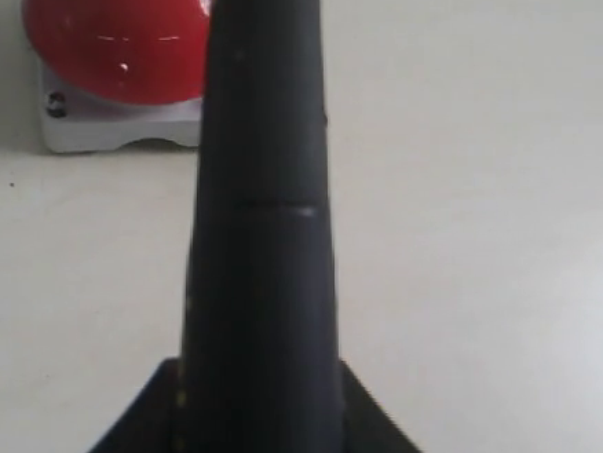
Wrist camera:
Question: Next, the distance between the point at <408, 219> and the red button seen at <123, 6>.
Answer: 0.150 m

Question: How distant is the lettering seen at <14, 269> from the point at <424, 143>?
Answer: not visible

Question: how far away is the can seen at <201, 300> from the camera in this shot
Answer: not in view

